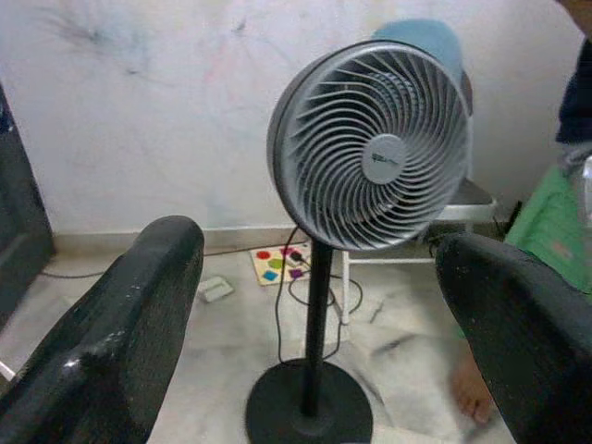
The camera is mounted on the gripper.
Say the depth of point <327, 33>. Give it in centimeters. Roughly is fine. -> roughly 112 cm
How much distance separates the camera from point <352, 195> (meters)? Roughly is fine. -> roughly 0.49 m
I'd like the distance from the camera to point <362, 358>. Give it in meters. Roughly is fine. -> roughly 1.01 m
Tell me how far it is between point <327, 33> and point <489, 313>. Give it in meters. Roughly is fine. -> roughly 1.20 m
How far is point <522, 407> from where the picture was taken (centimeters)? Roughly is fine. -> roughly 7 cm
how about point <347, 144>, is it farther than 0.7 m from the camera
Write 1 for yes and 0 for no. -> 0
